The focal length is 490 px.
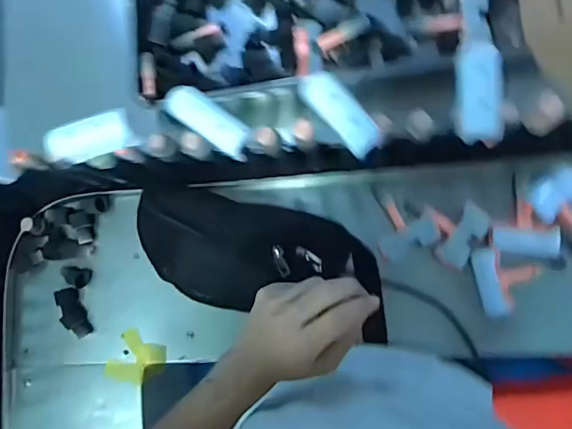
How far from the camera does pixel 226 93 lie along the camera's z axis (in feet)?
2.197

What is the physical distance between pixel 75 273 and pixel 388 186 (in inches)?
17.69

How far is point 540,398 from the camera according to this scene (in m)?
0.907

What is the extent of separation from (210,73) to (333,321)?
0.447m

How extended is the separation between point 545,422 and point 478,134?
735mm

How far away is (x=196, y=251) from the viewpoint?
0.625 m

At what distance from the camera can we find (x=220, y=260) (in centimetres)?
61.2

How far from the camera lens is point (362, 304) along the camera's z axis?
418mm

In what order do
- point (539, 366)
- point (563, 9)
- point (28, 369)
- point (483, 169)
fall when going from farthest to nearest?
point (539, 366)
point (28, 369)
point (483, 169)
point (563, 9)

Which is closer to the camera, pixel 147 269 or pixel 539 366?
pixel 147 269

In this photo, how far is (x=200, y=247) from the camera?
0.622 meters

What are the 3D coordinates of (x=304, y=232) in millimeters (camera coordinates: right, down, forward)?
(25, 23, 642)

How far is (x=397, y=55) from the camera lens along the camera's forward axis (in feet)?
2.245

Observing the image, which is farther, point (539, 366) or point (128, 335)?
point (539, 366)

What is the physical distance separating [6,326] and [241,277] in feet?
1.196

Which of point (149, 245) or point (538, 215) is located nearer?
point (538, 215)

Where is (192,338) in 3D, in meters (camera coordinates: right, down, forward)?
(-0.129, 0.171, 0.670)

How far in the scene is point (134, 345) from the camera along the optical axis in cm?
67.7

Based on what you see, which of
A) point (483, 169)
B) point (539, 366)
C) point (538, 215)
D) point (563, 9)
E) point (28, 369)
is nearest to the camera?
point (563, 9)

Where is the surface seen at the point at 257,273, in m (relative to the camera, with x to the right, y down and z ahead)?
(-0.035, 0.074, 0.609)

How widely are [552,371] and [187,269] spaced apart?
70.2 cm

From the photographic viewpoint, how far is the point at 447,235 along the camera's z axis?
24.27 inches

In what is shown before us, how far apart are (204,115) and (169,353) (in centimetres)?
38.4
